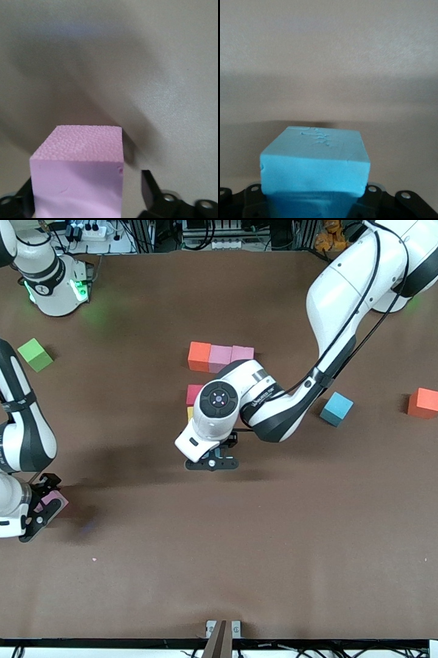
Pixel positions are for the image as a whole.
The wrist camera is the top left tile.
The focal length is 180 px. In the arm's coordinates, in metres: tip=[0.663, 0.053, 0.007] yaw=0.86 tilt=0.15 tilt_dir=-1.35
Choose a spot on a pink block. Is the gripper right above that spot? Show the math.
Pink block: at (77, 177)
Spot straight below the gripper: (93, 173)
Gap right in the image ≈ -0.002 m
Gap up in the image ≈ 0.030 m, after correcting for the viewing angle (in raw pixels, the point is below the landing spot)
Image right, in the arm's axes = (cos(yaw), sin(yaw)) = (cos(0.86), sin(0.86)) = (0.652, 0.758)
Image up, in the arm's axes = (-sin(yaw), cos(yaw)) = (-0.758, 0.652)
Move = gap right × image right + gap up × image up = -0.002 × (0.652, 0.758) + 0.030 × (-0.758, 0.652) = (-0.024, 0.018) m
Target = tip + move = (0.663, 0.053) + (-0.024, 0.018) = (0.639, 0.071) m
Length of the move = √((-0.024)² + 0.018²) = 0.030 m
Lined up (within 0.02 m)? 0.030 ≥ 0.02, so no
